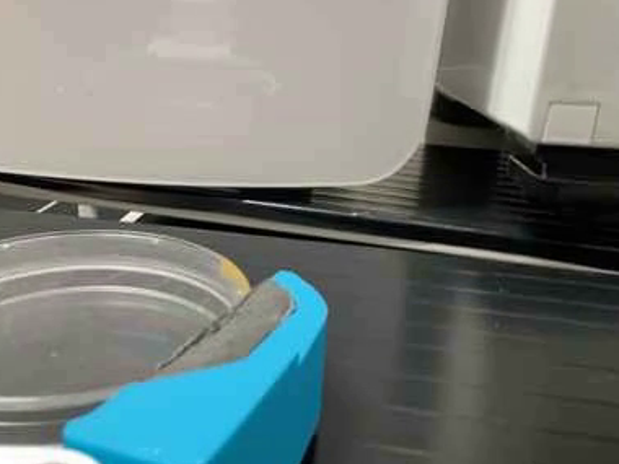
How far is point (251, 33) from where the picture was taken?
11.74 inches

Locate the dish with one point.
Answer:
[56, 324]

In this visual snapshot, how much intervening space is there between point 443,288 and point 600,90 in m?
0.110

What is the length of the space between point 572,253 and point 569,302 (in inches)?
3.36

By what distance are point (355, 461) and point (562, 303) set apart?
107 mm

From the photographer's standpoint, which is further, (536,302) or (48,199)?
(48,199)

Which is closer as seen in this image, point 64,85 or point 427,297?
point 427,297

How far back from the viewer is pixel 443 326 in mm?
213

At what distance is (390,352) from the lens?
0.197 meters

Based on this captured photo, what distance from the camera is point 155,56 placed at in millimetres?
303

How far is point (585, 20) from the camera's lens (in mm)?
276

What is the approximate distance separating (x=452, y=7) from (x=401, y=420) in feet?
0.869

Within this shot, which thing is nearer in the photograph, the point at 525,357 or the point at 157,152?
the point at 525,357

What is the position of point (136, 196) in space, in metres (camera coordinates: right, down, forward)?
(-0.080, -0.017, 0.335)

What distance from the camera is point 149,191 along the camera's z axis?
1.096 ft

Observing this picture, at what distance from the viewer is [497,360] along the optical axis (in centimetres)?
19.9

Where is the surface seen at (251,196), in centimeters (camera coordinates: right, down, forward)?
(-2.6, -1.6, 33.5)

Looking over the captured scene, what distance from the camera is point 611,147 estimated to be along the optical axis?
11.70 inches
